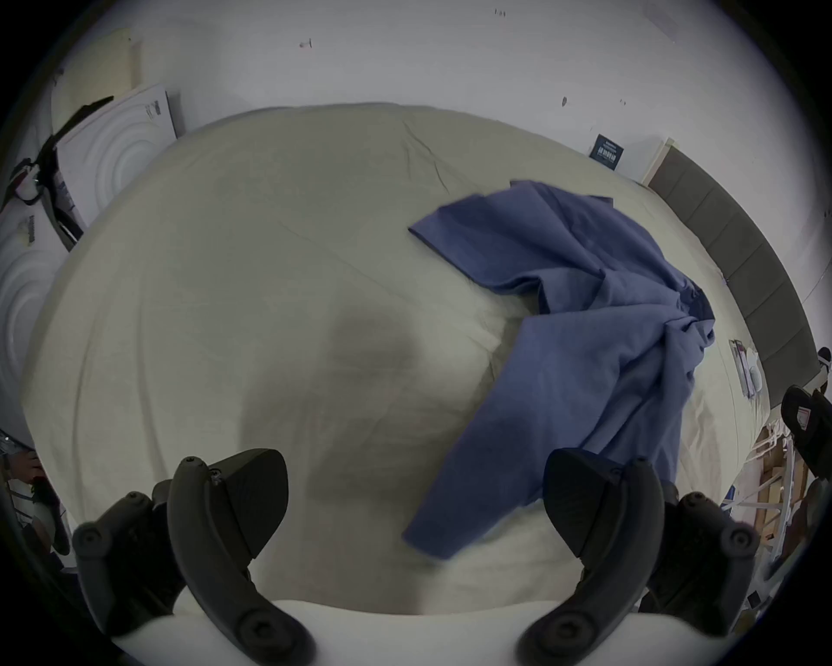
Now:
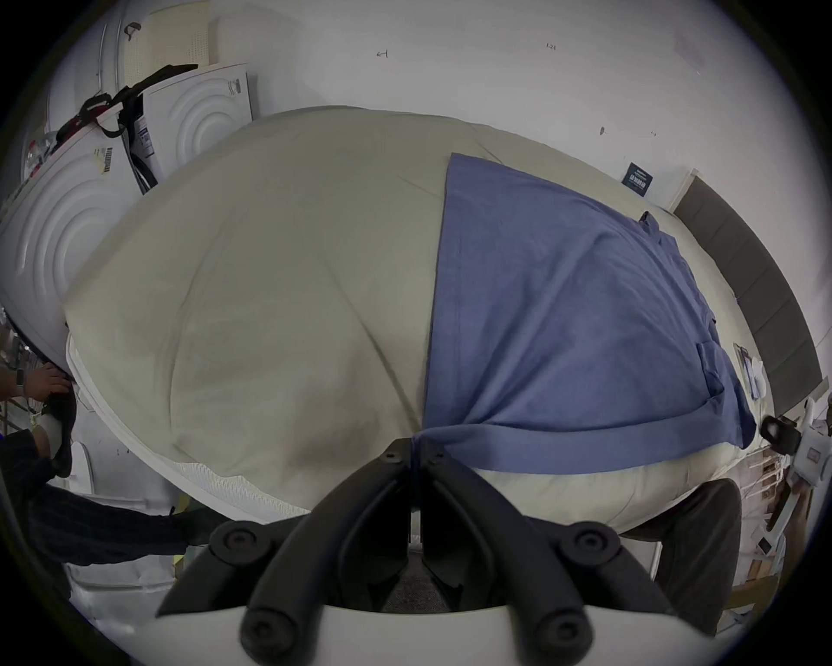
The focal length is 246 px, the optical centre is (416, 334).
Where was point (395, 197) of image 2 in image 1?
[235, 246]
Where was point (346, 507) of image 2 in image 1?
on the gripper
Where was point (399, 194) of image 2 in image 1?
[242, 239]
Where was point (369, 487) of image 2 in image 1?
on the gripper
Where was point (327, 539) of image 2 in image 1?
on the gripper
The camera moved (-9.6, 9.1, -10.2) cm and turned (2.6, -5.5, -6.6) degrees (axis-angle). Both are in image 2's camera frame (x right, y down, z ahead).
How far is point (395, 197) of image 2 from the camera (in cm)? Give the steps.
In image 1: (235, 246)
Lens distortion: too large to triangulate
Depth ≈ 27.4 cm
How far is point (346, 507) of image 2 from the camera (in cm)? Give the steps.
In image 1: it moves with the camera, so can't triangulate
Depth ≈ 5.8 cm
